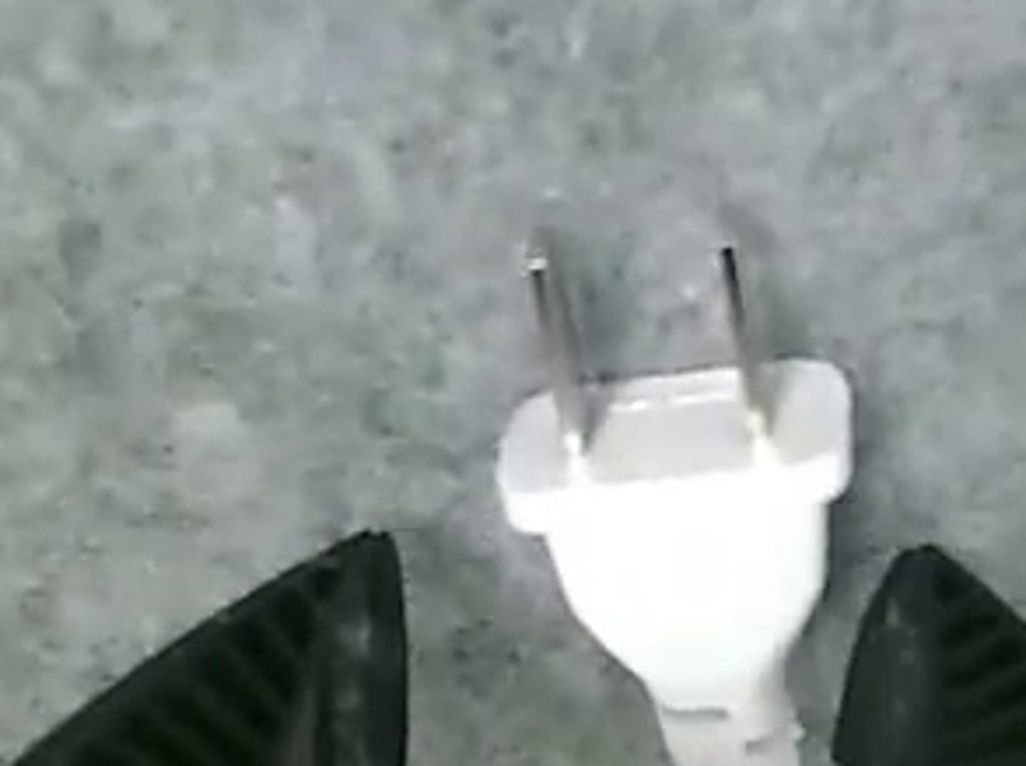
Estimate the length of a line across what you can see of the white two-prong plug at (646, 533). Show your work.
True size ~ 2.5 cm
Edges: (505, 513), (824, 560)
Size in pixels = sqrt((824 - 505)**2 + (560 - 513)**2) = 322 px
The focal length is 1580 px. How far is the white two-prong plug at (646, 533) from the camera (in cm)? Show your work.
Distance = focal length * true size / size in pixels = 1580 * 2.5 / 322 = 12.3 cm
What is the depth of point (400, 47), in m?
0.112
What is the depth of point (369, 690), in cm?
11.5
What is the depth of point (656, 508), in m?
0.120
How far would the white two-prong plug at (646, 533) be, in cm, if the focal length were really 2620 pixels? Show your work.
Distance = focal length * true size / size in pixels = 2620 * 2.5 / 322 = 20.3 cm
